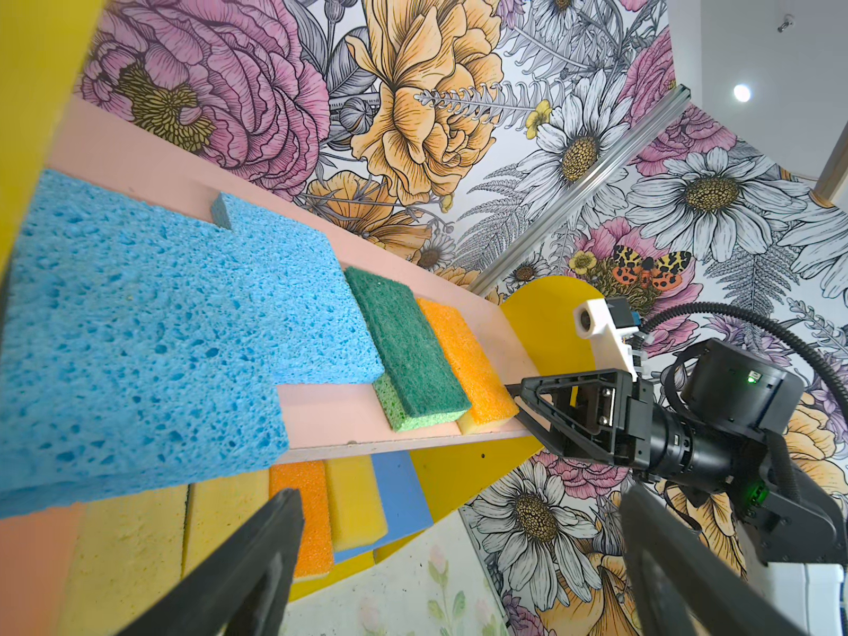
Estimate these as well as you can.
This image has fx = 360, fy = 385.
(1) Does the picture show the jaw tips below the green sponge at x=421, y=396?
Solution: yes
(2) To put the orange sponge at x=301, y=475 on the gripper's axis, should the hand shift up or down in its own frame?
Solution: down
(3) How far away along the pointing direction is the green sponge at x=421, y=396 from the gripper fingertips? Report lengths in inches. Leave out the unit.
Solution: 4.7
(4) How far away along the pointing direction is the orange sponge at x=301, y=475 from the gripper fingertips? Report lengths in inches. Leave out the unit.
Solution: 9.2
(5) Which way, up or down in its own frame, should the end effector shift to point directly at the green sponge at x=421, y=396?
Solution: down
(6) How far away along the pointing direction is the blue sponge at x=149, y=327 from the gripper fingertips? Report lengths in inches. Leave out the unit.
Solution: 2.1
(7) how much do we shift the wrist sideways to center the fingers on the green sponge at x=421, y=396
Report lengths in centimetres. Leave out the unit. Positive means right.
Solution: -2.5
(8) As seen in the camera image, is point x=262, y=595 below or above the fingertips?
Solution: below
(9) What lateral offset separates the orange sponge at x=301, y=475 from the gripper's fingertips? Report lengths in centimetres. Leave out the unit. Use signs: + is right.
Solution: -18.6
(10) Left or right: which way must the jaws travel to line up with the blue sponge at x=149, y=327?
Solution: left
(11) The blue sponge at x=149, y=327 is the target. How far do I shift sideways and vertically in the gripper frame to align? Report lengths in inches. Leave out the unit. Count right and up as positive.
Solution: -4.5, 0.9
